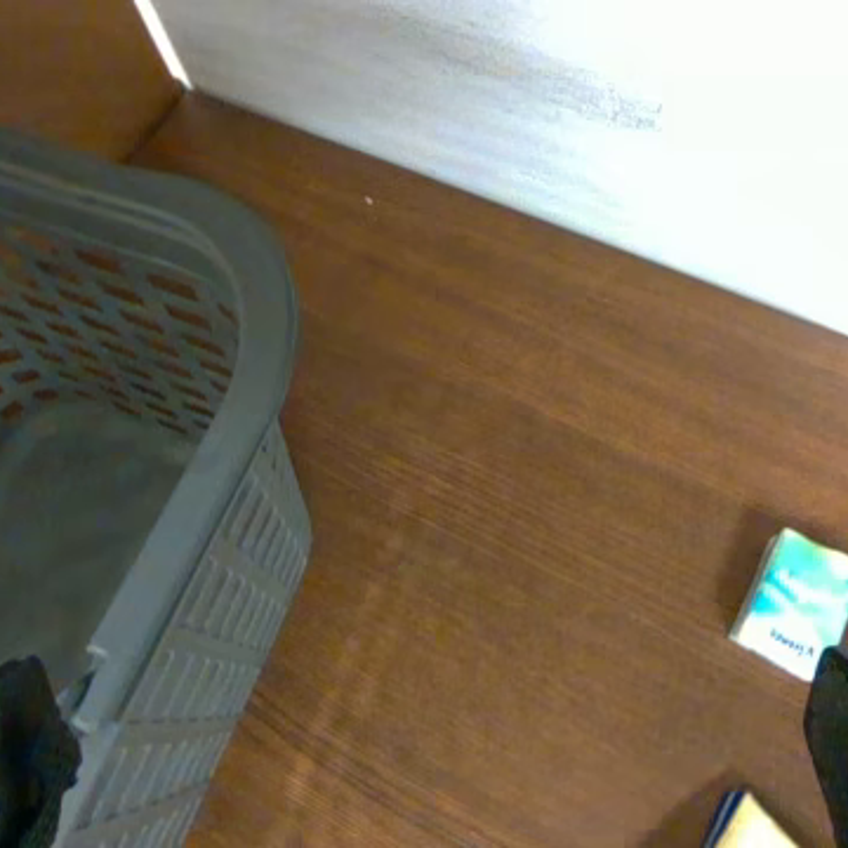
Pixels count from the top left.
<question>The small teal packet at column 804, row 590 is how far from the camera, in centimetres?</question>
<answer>Roughly 45.6 centimetres</answer>
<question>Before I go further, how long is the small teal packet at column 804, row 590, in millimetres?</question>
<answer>Roughly 78 millimetres</answer>
